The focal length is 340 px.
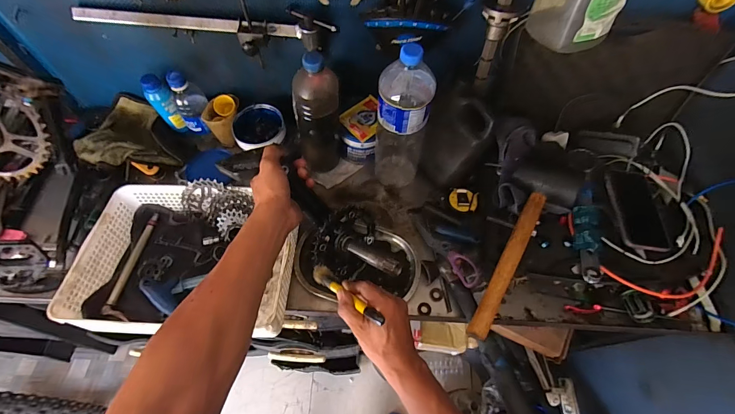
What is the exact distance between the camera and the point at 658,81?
1.931 ft

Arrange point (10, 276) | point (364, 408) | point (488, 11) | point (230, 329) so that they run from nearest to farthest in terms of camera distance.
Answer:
point (230, 329), point (488, 11), point (10, 276), point (364, 408)

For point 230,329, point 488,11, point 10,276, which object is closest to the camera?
point 230,329

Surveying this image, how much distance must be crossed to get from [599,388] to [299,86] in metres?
1.014

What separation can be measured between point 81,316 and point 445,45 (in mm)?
731

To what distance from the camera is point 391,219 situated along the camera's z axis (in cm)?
68.6

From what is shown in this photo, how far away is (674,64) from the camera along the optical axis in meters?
0.569

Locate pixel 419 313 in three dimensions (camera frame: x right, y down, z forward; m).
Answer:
(0.090, 0.185, 0.597)

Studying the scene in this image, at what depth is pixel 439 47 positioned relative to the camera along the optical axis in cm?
59.8

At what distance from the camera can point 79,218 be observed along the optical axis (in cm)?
66.3

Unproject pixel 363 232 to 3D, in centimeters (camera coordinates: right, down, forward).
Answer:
(-0.8, 4.5, 61.1)

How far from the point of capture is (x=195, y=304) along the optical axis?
33.4 cm

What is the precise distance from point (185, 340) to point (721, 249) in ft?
2.594

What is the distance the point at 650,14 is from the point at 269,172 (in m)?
0.633

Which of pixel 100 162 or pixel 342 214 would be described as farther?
pixel 100 162

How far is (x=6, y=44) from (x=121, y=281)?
49.5 centimetres

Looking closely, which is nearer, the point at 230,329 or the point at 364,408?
the point at 230,329

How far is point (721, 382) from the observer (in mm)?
579

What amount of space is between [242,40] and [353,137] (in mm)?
250

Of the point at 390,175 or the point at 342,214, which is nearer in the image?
the point at 342,214

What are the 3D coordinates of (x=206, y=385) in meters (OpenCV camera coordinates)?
(-0.142, 0.157, 0.303)

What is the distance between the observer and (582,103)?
633 millimetres

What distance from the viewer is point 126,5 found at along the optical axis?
0.543m
